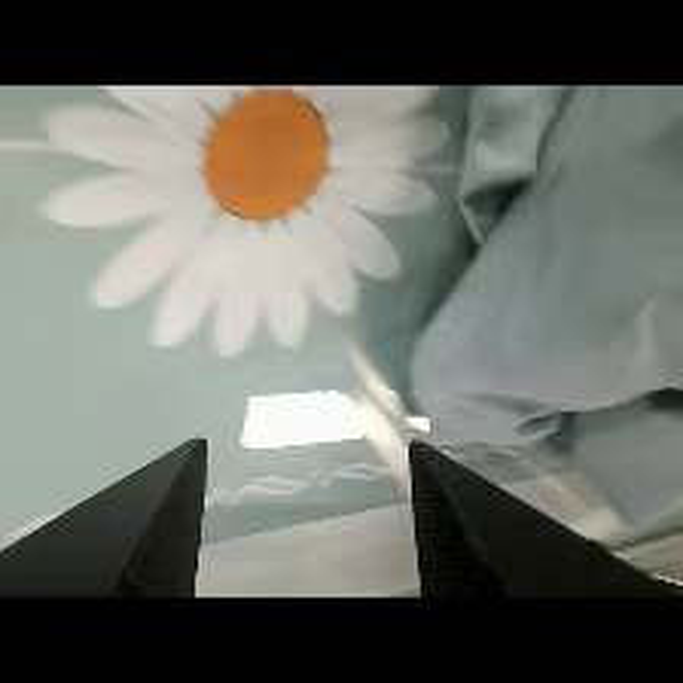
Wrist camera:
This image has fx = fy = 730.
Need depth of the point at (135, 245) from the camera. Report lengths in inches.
about 7.9 in
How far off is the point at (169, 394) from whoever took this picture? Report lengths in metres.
about 0.221 m
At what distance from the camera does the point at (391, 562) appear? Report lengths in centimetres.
about 29.6 cm
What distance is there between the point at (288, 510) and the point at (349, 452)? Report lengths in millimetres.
about 30 mm
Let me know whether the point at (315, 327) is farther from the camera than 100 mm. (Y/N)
Y
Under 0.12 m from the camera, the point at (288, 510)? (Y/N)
N
